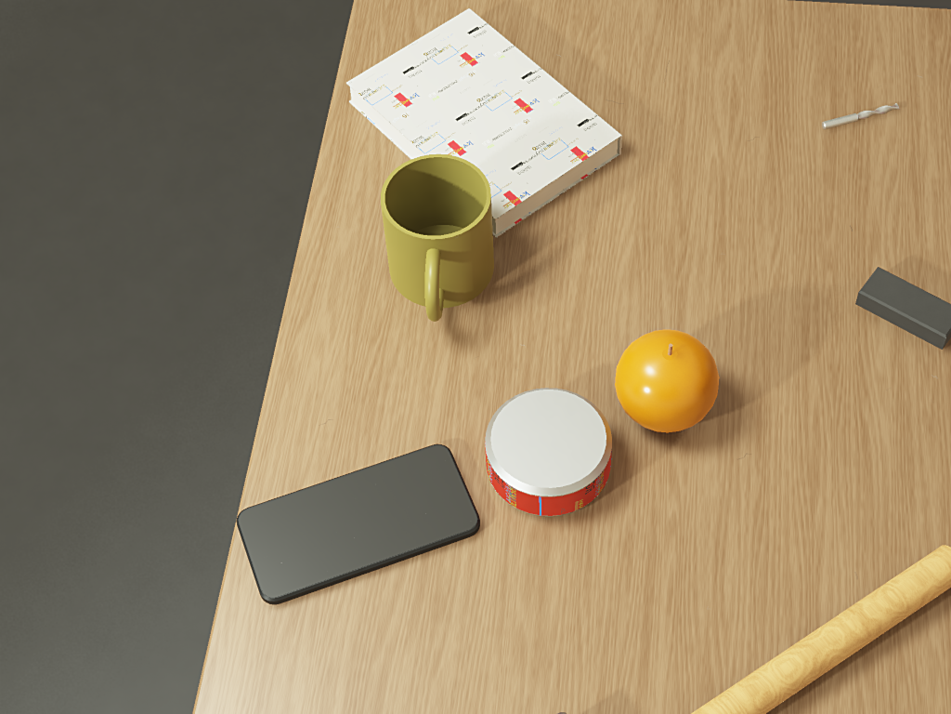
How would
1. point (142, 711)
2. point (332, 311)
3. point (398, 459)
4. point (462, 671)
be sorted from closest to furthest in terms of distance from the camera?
point (462, 671) < point (398, 459) < point (332, 311) < point (142, 711)

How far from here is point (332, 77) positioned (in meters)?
2.36

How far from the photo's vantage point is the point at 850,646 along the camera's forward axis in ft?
3.33

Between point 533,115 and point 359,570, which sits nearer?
point 359,570

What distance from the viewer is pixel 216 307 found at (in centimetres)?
213.7

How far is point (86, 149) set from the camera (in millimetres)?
2302

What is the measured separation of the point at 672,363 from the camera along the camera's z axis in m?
1.08

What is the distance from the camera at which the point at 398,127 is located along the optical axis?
1.27 meters

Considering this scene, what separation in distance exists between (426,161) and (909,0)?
1.46 metres

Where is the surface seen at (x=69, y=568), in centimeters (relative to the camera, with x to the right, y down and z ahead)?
(-47.8, 24.9, 192.7)

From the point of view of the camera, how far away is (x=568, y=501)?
42.48 inches

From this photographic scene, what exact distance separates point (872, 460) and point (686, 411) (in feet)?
0.45

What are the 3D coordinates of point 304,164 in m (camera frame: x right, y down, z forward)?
(-0.238, -0.268, 2.272)

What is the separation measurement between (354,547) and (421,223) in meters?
0.27

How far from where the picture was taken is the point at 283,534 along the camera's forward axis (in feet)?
3.56

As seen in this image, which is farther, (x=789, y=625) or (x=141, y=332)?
(x=141, y=332)

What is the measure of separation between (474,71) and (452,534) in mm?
408

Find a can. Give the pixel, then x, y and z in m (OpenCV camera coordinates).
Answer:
[548,452], at (0.048, 0.063, 1.084)
